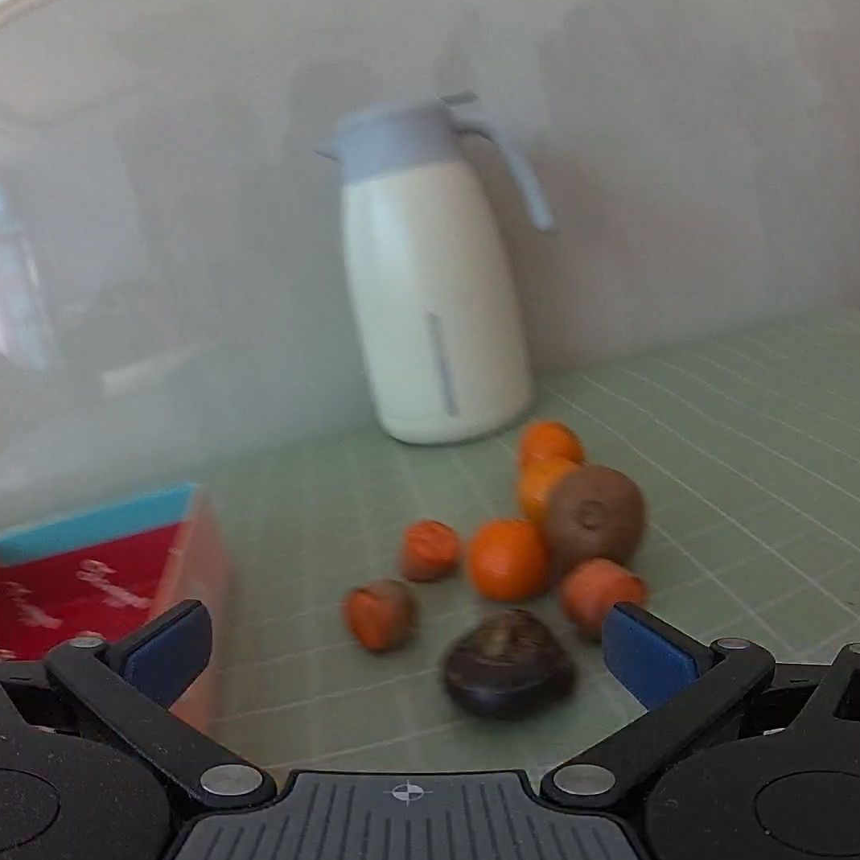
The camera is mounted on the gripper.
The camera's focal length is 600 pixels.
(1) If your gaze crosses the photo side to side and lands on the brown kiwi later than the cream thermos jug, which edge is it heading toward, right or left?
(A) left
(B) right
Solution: (B)
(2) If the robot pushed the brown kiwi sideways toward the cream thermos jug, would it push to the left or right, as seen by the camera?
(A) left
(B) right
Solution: (A)
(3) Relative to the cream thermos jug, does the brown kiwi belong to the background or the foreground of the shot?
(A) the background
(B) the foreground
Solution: (B)
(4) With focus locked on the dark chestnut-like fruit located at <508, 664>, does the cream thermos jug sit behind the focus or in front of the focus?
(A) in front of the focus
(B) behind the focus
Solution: (B)
